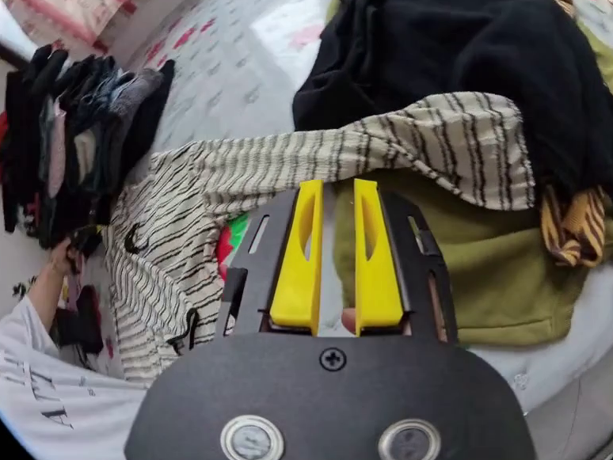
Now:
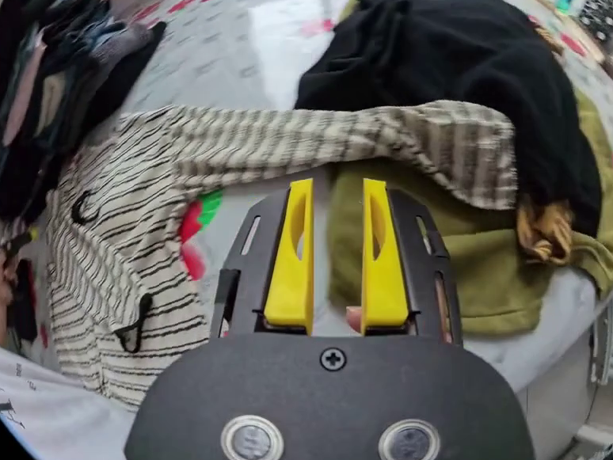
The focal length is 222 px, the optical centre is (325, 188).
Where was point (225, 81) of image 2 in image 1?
[233, 111]
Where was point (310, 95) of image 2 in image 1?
[303, 115]
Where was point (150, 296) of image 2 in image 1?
[196, 310]
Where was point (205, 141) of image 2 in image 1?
[225, 171]
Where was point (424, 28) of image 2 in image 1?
[408, 12]
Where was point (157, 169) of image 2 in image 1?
[190, 200]
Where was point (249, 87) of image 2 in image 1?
[255, 112]
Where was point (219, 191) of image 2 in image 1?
[242, 216]
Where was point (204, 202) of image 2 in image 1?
[232, 226]
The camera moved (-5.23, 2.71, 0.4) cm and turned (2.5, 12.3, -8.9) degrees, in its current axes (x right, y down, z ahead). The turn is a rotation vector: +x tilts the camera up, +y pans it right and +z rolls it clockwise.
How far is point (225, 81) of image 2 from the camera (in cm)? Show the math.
Same point in image 1: (233, 111)
Lens distortion: too large to triangulate
Depth by eye ~ 35.1 cm
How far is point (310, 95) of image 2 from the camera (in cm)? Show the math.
Same point in image 1: (303, 115)
Lens distortion: small
Without the rotation = (303, 115) rotated by (-2.5, -12.3, 8.9) degrees = (265, 117)
Disparity in x = 265 - 310 = -45 px
Pixels from centre = 265 - 325 = -60 px
Depth = (focal length * move right - pixels from centre * move ahead) / disparity = (222 * (-5.23) - (-60) * 0.4) / (-45) = (-1161.06 - (-24)) / (-45) = -1137.06 / (-45) = 25.3 cm
